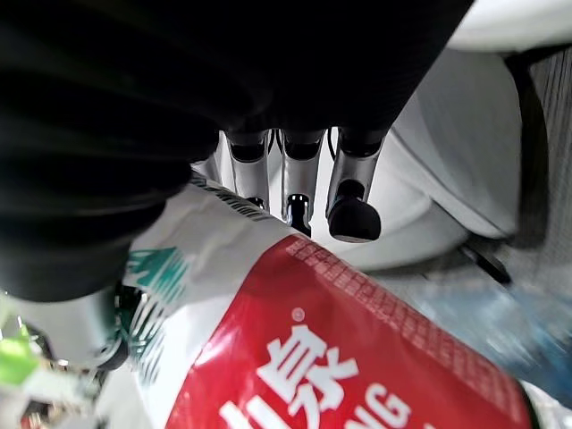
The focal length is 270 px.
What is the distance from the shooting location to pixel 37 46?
35 mm

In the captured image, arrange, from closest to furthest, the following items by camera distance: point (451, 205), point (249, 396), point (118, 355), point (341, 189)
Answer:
point (249, 396), point (118, 355), point (341, 189), point (451, 205)

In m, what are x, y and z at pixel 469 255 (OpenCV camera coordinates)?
(0.399, 0.063, 0.566)

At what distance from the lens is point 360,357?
2.20 inches

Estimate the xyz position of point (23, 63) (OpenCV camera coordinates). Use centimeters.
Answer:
(-3.5, -2.2, 3.6)

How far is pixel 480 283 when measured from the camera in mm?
555

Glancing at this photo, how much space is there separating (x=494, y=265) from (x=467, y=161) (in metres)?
0.268

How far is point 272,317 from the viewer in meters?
0.062

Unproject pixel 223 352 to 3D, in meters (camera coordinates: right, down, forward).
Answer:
(-0.012, 0.028, 0.060)

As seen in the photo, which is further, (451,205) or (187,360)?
(451,205)

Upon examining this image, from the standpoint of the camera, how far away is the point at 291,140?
119 mm

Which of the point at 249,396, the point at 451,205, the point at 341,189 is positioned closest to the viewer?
the point at 249,396

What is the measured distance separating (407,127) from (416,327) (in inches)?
13.66

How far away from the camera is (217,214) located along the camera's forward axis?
82 millimetres

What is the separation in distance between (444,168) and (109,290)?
16.50 inches

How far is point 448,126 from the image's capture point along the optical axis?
385 mm

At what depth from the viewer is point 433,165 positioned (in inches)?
14.39

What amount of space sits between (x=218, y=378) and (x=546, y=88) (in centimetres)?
84.3

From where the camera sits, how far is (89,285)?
6.1 centimetres

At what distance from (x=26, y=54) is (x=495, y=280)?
0.695 meters

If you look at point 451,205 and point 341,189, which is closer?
point 341,189

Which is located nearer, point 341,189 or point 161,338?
point 161,338

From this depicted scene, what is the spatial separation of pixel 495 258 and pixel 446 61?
39.0 cm
